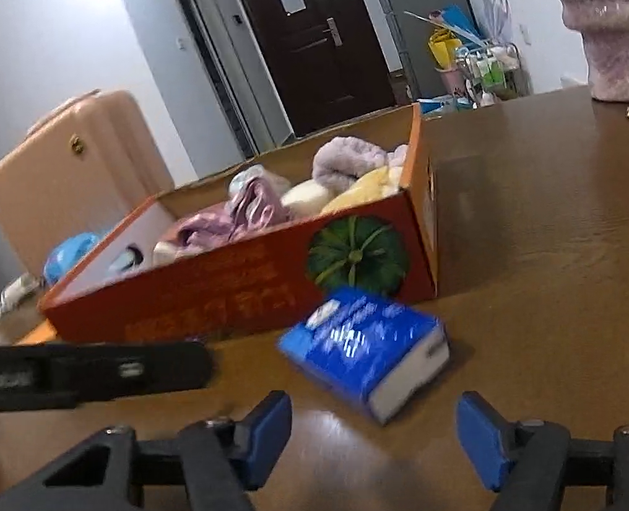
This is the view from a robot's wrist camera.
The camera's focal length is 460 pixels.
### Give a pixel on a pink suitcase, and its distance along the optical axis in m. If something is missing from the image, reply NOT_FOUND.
(70, 179), 0.62 metres

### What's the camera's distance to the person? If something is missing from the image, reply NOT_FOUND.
NOT_FOUND

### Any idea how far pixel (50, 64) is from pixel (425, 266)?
3.36 metres or so.

